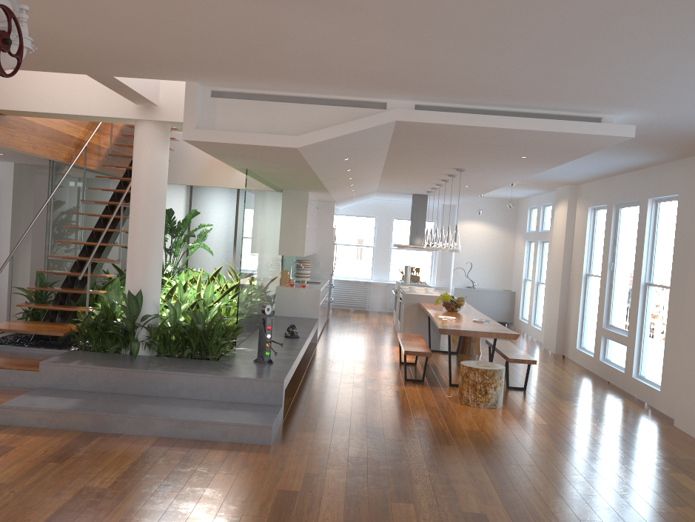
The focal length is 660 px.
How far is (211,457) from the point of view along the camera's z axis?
462 centimetres

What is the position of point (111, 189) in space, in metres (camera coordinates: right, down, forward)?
(-2.97, -0.89, 8.31)

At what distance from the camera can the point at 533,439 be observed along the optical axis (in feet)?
18.5

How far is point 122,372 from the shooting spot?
18.4ft

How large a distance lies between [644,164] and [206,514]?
621cm

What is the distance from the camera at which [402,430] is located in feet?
18.4

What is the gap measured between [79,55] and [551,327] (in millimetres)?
8500

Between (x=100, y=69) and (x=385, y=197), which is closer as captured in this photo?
(x=100, y=69)

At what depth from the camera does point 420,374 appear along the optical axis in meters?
8.10

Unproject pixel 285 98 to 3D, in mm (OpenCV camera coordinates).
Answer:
(-486, -1269, 5156)

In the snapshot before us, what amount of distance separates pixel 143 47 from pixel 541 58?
2.41m

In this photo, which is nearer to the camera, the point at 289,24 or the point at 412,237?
the point at 289,24

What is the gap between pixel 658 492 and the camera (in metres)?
4.54

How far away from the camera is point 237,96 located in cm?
516

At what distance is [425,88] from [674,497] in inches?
130

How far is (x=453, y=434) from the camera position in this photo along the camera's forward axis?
5615 mm

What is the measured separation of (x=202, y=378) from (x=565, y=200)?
710 centimetres

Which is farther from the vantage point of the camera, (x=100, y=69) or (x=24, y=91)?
(x=24, y=91)

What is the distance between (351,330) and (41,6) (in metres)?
8.62

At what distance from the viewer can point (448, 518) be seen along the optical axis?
152 inches

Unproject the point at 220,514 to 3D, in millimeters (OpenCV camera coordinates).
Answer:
(-715, 1436, 3707)

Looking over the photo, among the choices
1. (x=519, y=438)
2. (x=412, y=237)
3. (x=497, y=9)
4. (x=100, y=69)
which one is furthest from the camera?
(x=412, y=237)

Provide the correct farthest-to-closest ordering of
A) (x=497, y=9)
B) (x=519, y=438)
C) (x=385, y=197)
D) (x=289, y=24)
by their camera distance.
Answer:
1. (x=385, y=197)
2. (x=519, y=438)
3. (x=289, y=24)
4. (x=497, y=9)
